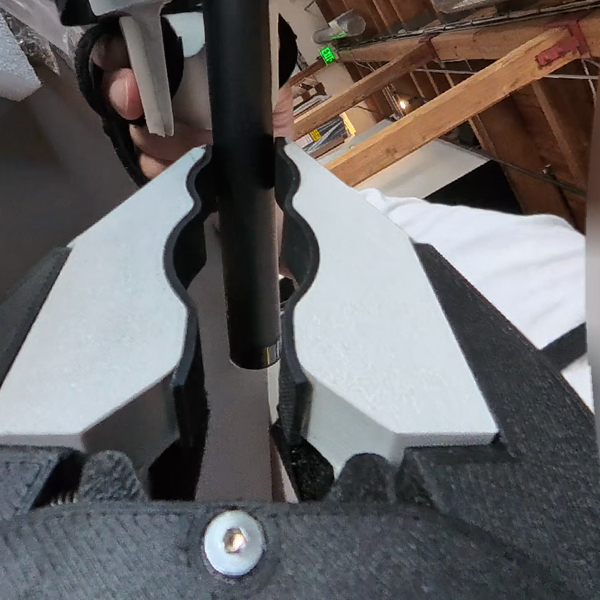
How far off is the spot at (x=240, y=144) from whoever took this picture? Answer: 123 mm
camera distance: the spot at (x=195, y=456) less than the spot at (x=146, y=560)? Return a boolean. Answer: false
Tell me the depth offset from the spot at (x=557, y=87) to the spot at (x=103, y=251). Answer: -3742 mm
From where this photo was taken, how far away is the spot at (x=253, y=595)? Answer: 53 mm
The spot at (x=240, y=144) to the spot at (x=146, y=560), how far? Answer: 95 mm
